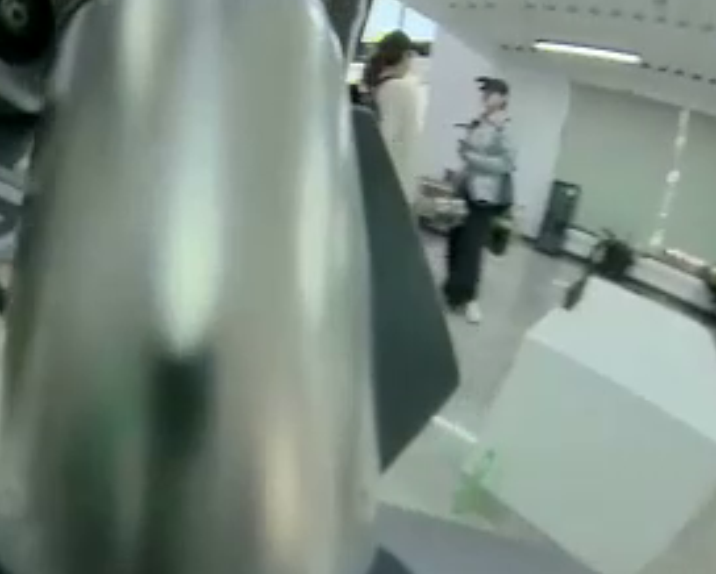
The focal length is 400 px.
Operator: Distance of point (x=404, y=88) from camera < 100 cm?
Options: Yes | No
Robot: No
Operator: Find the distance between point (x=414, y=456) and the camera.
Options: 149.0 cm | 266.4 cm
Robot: 149.0 cm
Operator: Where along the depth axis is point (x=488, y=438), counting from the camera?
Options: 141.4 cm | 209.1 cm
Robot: 141.4 cm
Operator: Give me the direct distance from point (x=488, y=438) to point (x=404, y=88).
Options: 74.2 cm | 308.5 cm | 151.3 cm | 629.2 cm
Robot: 151.3 cm
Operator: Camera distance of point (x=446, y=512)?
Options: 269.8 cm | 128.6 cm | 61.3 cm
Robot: 128.6 cm
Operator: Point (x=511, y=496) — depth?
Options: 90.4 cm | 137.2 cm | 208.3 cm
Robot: 137.2 cm
